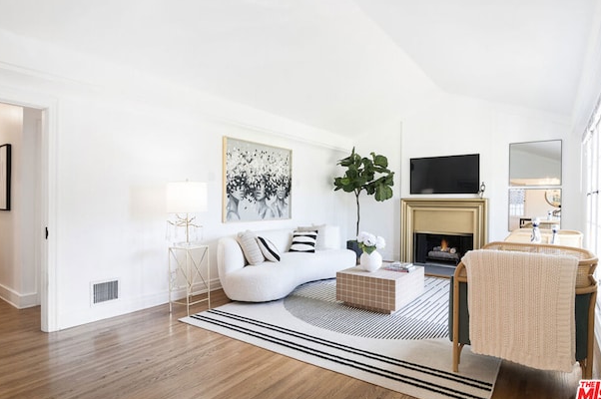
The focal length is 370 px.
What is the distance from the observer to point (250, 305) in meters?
4.08

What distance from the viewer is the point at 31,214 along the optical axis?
4251mm

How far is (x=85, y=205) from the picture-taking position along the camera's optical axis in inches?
142

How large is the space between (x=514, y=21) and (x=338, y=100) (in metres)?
2.91

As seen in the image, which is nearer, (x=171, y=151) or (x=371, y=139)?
(x=171, y=151)

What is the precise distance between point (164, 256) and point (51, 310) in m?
1.21

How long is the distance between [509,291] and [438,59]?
3.41 meters

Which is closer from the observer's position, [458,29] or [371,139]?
[458,29]

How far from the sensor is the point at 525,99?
530cm

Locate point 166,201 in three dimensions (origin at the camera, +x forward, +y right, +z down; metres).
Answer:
(4.24, -1.52, 0.03)

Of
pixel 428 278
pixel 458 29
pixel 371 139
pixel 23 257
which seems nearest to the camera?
pixel 458 29

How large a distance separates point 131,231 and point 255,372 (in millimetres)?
2235

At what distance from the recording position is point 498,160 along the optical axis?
6.00 m

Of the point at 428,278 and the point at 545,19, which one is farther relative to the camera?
the point at 428,278

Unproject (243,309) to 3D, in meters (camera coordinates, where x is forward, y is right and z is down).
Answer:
(3.94, -0.61, 1.17)

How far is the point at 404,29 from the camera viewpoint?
3979mm

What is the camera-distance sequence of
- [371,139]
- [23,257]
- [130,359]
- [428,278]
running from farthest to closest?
[371,139]
[428,278]
[23,257]
[130,359]

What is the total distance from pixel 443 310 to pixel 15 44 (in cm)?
455

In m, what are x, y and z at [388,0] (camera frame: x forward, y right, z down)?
(3.44, 0.82, -1.84)

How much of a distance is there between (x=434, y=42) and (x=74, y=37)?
3528 mm

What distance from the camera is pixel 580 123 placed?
4.51 meters

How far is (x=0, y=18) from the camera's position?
9.12 ft

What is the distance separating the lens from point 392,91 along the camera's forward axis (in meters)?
5.94
